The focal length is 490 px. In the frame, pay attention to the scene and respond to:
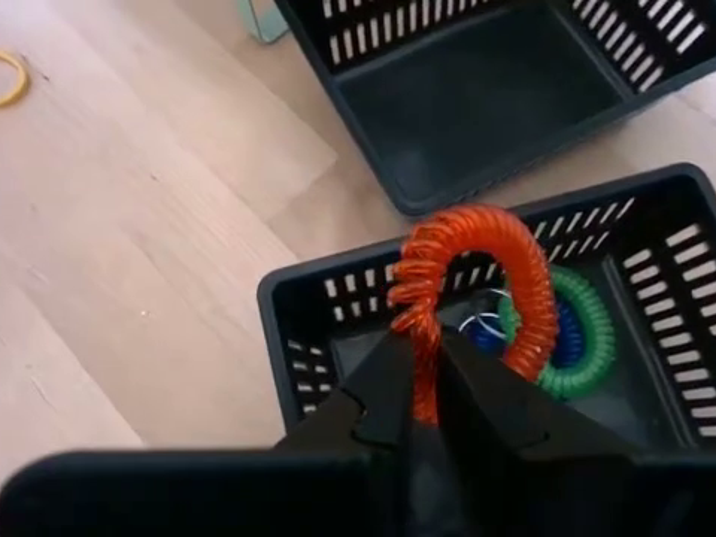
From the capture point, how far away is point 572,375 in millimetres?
171

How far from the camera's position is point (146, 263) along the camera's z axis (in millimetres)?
213

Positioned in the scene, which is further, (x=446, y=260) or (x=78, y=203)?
(x=78, y=203)

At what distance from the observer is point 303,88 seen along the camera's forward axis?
23.7 centimetres

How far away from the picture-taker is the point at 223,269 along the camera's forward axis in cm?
21.1

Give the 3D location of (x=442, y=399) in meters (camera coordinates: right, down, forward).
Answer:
(0.017, 0.026, 0.098)

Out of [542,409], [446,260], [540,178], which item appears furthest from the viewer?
[540,178]

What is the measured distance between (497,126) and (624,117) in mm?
67

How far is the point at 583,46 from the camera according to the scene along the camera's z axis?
0.236 meters

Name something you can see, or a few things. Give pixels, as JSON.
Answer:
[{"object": "red coiled band", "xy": [461, 272]}, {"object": "black slotted basket", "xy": [355, 284]}, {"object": "green coiled band", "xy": [603, 331]}]

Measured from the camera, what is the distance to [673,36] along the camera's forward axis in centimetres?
19.8

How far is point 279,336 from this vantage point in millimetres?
146

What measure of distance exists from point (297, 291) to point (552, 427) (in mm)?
107

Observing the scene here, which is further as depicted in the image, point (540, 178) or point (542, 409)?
point (540, 178)

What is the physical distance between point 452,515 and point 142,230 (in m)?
0.173

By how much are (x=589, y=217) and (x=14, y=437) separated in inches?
9.17

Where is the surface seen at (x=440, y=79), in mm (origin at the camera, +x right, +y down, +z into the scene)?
(41, -92, 234)

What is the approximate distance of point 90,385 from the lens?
0.198 meters
